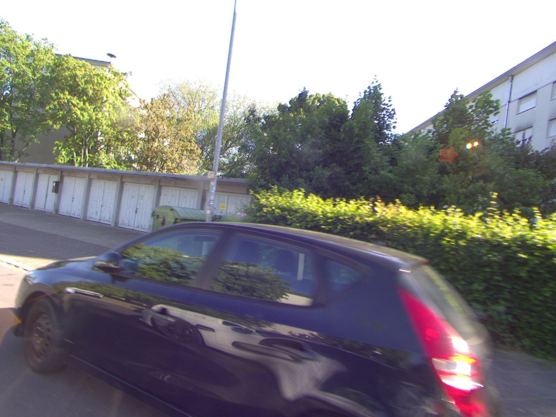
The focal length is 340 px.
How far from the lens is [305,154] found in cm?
1196

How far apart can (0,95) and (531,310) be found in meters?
40.3

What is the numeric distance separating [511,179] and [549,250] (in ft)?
18.4

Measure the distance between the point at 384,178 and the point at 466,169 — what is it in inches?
121

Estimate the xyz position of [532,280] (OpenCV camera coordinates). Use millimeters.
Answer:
(3852, 1054, 5215)

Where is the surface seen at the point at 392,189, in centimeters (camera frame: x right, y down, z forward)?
(378, -60, 1138)

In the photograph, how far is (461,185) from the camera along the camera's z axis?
10.9m

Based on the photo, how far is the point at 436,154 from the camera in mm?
10470

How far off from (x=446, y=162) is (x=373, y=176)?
2.63 metres

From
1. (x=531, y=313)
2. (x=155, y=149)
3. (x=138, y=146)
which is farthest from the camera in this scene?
(x=138, y=146)

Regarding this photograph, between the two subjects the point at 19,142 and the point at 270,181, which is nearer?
the point at 270,181

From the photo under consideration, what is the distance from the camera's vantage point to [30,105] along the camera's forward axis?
34.4 meters

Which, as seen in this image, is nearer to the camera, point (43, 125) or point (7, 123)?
point (43, 125)

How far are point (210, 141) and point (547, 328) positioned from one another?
118 ft

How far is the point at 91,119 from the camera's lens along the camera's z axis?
2798cm

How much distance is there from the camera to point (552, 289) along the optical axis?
5.06 m

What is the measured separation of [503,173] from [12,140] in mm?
40791

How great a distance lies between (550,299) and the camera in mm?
5013

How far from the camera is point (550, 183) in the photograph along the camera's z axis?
960 cm

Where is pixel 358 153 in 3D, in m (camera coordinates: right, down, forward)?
(2.86, -1.88, 12.29)

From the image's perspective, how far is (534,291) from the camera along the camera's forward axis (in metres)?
5.18

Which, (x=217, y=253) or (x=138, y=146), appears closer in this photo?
(x=217, y=253)

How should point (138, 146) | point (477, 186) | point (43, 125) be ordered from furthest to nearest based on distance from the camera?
point (43, 125), point (138, 146), point (477, 186)
